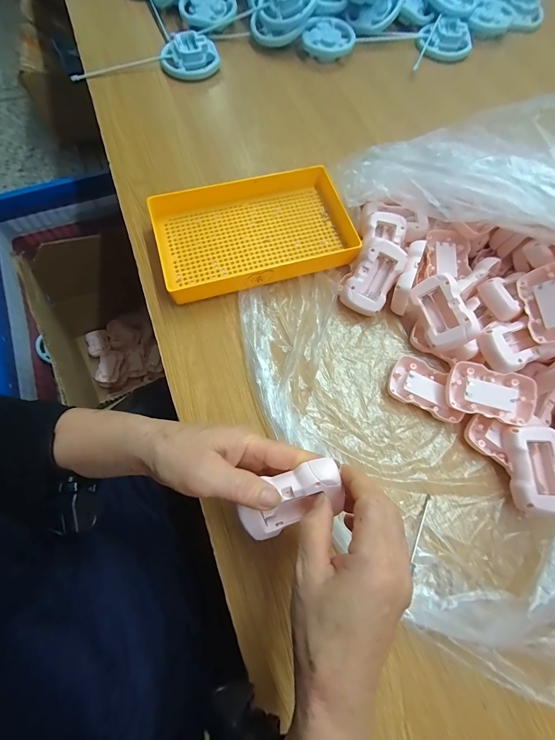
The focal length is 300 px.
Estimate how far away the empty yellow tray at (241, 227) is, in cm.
39.6
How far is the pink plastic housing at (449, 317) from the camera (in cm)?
34.8
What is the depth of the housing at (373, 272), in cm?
36.7
